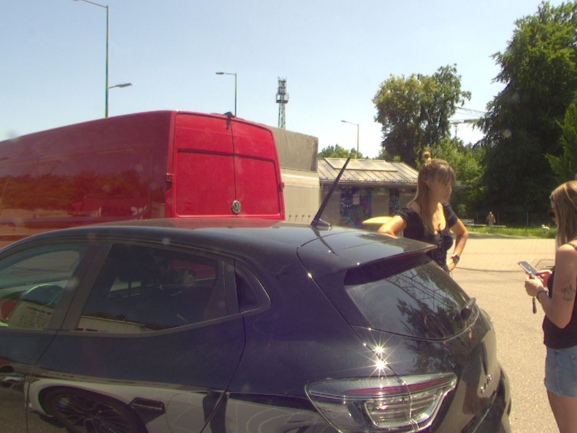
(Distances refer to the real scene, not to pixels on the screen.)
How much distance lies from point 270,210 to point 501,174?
50688mm

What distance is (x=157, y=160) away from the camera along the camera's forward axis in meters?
5.07

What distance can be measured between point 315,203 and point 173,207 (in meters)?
4.72

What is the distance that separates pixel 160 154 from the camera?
199 inches

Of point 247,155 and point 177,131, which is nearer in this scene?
point 177,131

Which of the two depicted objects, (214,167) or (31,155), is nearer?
(214,167)

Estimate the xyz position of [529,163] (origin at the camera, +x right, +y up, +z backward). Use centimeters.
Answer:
(2485, 524, -5005)

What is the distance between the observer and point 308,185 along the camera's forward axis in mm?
9272

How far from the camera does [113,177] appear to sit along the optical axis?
5513 millimetres

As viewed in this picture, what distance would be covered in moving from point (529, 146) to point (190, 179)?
4905cm

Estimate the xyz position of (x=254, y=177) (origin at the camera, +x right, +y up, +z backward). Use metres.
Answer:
(-0.39, 0.43, -5.82)

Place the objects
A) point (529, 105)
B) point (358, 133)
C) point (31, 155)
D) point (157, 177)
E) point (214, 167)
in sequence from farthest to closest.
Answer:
point (358, 133)
point (529, 105)
point (31, 155)
point (214, 167)
point (157, 177)

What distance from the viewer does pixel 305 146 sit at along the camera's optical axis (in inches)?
364

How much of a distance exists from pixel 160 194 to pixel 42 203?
231 centimetres

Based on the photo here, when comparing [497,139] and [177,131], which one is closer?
[177,131]

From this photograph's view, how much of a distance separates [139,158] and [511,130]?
190ft

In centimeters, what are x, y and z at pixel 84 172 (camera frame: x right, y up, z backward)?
(-233, 48, -588)

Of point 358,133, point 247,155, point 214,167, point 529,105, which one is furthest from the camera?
point 358,133

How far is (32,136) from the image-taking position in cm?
690

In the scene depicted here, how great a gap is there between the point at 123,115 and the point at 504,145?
50.8 m

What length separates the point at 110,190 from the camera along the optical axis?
5.51m

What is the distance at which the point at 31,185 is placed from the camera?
6.66 meters

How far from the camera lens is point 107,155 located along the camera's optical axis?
5.64 metres
